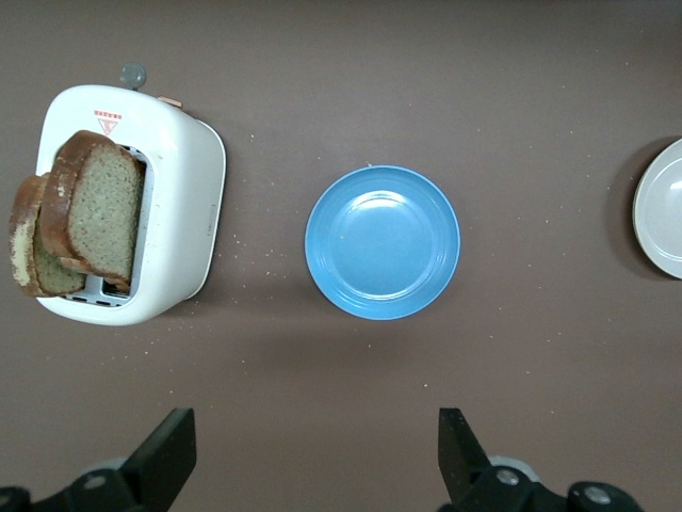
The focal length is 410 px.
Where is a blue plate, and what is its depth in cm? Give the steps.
Location: (382, 234)
Endpoints: (328, 297), (437, 188)
Size in the image = √((437 - 328)² + (297 - 188)²) = 154 px
Real size ≈ 19.6 cm
Depth = focal length × real size / size in the image = 410 × 19.6 / 154 = 52.2 cm
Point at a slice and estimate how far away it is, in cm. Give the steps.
Location: (38, 272)
Endpoints: (17, 193), (56, 295)
Size in the image = √((56 - 17)² + (295 - 193)²) = 109 px
Real size ≈ 8.9 cm
Depth = focal length × real size / size in the image = 410 × 8.9 / 109 = 33.5 cm
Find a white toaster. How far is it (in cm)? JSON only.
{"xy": [181, 152], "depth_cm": 38.1}
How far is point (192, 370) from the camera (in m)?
0.563
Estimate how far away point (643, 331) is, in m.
0.582
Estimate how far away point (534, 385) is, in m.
0.586
